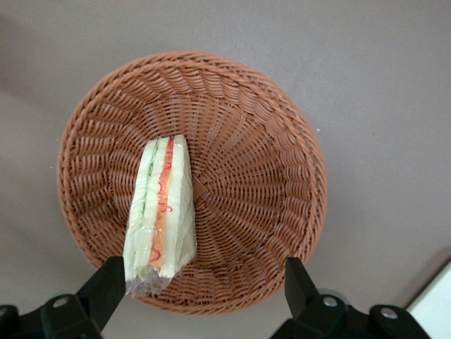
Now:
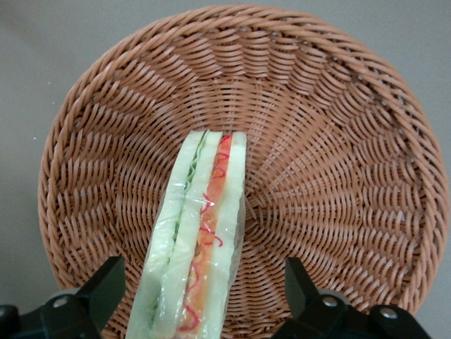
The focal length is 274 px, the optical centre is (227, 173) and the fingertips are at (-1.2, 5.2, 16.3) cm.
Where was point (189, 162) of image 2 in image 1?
[148, 162]
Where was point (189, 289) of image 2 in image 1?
[153, 239]
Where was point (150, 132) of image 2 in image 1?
[124, 146]
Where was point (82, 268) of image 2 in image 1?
[100, 247]
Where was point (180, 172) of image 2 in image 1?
[142, 171]
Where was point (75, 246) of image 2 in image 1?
[92, 234]
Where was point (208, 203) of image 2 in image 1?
[161, 186]
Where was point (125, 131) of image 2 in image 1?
[107, 149]
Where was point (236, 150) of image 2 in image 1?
[177, 147]
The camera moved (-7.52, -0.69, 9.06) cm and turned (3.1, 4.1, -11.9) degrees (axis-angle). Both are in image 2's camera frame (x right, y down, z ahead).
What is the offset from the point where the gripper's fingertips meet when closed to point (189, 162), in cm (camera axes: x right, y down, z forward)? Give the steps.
Match in image 1: (148, 162)
Lens distortion: small
Corrected for the turn = (148, 162) rotated by (-3.1, -4.1, 11.9) degrees = (129, 158)
Disparity in x = 129 − 189 = -60 px
Pixels from centre = 129 − 227 = -98 px
Depth = (focal length × move right − pixels from centre × move ahead) / disparity = (274 × (-7.52) − (-98) × 9.06) / (-60) = (-2060.48 − (-887.88)) / (-60) = -1172.6 / (-60) = 19.5 cm
Right of the camera = (x − centre x) × depth / focal length = (189 − 227) × 19.5 / 274 = -2.7 cm
Down from the camera = (y − centre y) × depth / focal length = (162 − 173) × 19.5 / 274 = -0.8 cm
From the fingertips = (right, down, depth) − fingertips = (-2.7, -0.8, 19.5) − (-1.2, 5.2, 16.3) = (-1.5, -6.0, 3.2) cm
Is that point where the fingertips would close? no
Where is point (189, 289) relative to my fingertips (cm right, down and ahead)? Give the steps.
Match in image 1: (153, 239)
Lens distortion: small
Corrected for the turn = (153, 239) rotated by (-3.1, -4.1, 11.9) degrees = (116, 237)
Disparity in x = 116 − 189 = -73 px
Pixels from centre = 116 − 227 = -111 px
Depth = (focal length × move right − pixels from centre × move ahead) / disparity = (274 × (-7.52) − (-111) × 9.06) / (-73) = (-2060.48 − (-1005.66)) / (-73) = -1054.82 / (-73) = 14.4 cm
Right of the camera = (x − centre x) × depth / focal length = (189 − 227) × 14.4 / 274 = -2.0 cm
Down from the camera = (y − centre y) × depth / focal length = (289 − 173) × 14.4 / 274 = 6.1 cm
From the fingertips = (right, down, depth) − fingertips = (-2.0, 6.1, 14.4) − (-1.2, 5.2, 16.3) = (-0.8, 0.9, -1.9) cm
Is that point where the fingertips would close? yes
